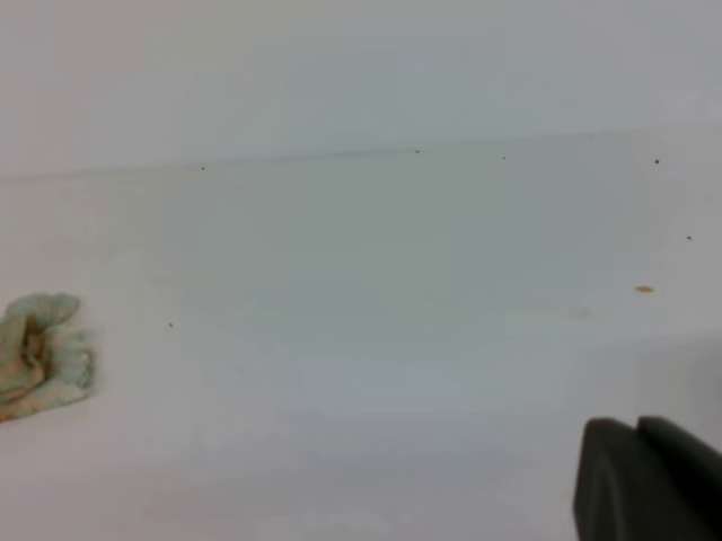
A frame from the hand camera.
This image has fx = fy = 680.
<question>Depth of the point at (590, 124) from the viewer?</question>
<answer>0.544 meters.</answer>
<question>Of the point at (568, 177) and the point at (186, 380), which one is farther from the camera?</question>
<answer>The point at (568, 177).</answer>
<question>Estimate depth: the point at (470, 335).</question>
<answer>0.407 meters.</answer>
<question>Need depth of the point at (38, 347) from the camera.</question>
<answer>0.384 meters.</answer>
<question>How far is the point at (683, 216) beyond the point at (60, 472) as seen from the camera?</question>
<answer>0.158 meters.</answer>
<question>How far are the point at (38, 347) and the point at (590, 124) from each other?</question>
<answer>0.428 meters.</answer>
